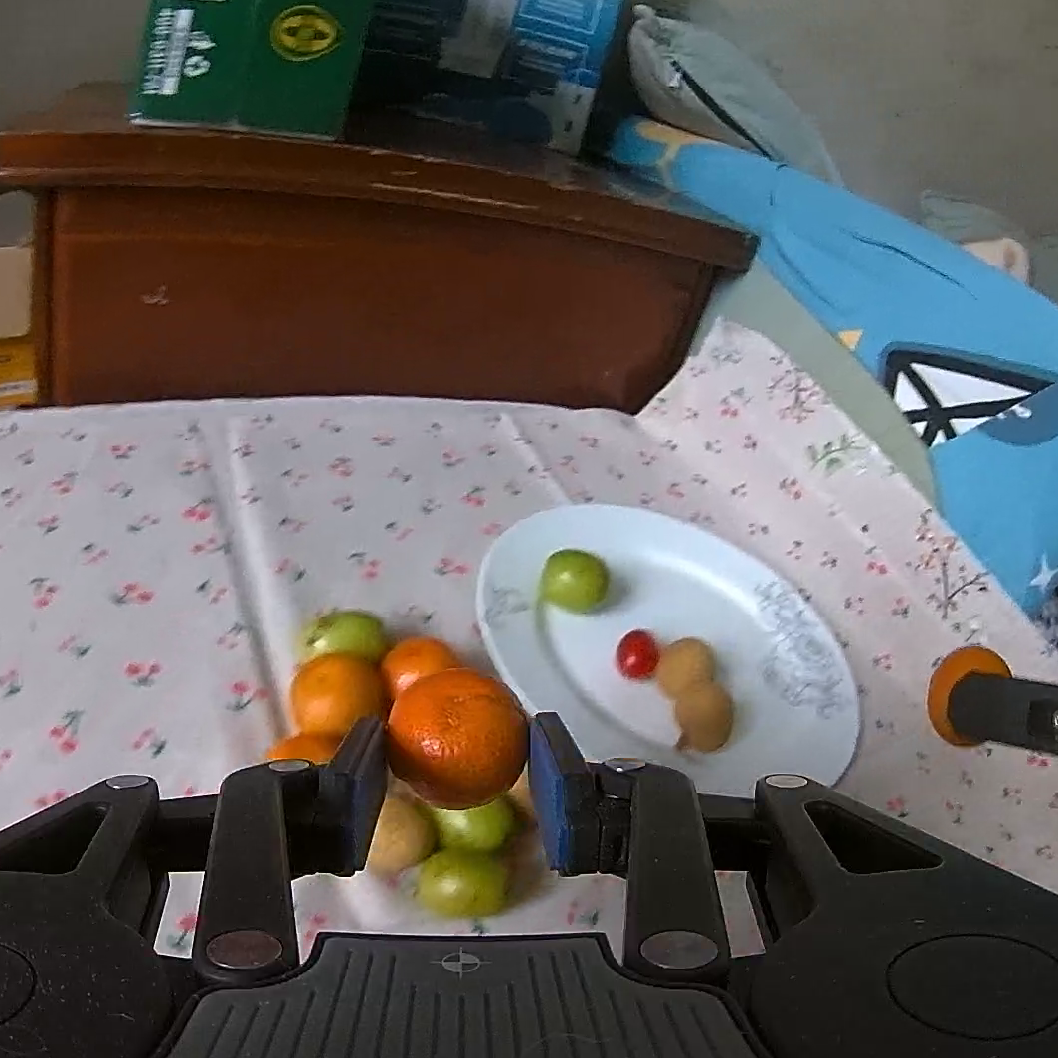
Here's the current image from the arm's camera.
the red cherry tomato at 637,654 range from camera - 0.323 meters.
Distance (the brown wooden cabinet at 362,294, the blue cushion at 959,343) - 0.354 meters.
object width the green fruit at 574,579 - 0.034 meters.
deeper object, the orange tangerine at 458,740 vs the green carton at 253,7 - The green carton.
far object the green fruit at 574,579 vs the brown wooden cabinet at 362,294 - The brown wooden cabinet.
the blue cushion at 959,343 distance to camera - 0.344 meters.
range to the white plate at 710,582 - 0.406 meters.
